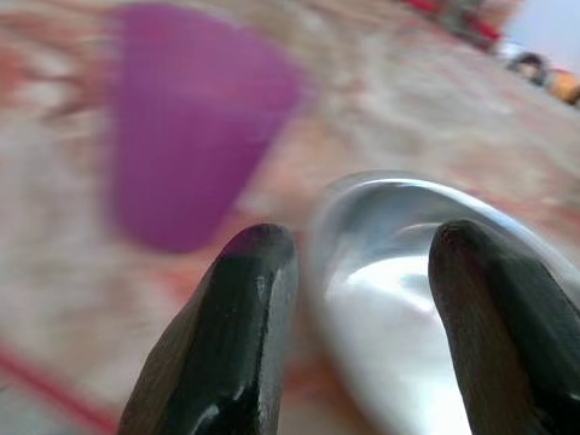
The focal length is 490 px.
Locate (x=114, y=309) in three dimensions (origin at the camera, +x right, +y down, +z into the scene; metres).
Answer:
(-0.061, 0.032, 0.174)

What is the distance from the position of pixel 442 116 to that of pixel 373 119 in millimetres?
114

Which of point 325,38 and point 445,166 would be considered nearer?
point 445,166

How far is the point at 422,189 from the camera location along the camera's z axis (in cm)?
24.4

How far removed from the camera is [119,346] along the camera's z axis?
16.6cm

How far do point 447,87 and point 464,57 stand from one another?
8.46 inches

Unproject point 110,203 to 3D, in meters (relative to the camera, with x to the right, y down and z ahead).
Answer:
(-0.073, -0.006, 0.205)

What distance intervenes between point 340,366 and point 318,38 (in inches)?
15.35

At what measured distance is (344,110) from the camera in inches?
14.72

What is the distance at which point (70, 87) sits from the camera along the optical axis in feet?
0.835

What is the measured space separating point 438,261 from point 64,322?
0.126 meters

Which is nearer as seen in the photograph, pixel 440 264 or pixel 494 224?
pixel 440 264

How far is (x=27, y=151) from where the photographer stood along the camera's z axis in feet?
0.686

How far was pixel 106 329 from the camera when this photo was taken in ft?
0.551

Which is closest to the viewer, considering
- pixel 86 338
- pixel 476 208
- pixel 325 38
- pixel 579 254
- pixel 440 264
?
pixel 440 264

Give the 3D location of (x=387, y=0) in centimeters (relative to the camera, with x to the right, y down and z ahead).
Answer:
(15.5, -34.5, 75.4)

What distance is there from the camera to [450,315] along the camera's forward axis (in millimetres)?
86

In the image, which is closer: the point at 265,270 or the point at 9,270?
the point at 265,270

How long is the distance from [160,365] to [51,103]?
8.40 inches

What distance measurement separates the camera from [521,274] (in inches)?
2.77

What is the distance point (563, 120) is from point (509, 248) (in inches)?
30.71

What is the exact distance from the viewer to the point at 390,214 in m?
0.237

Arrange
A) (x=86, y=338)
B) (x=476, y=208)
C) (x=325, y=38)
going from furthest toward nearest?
(x=325, y=38) → (x=476, y=208) → (x=86, y=338)
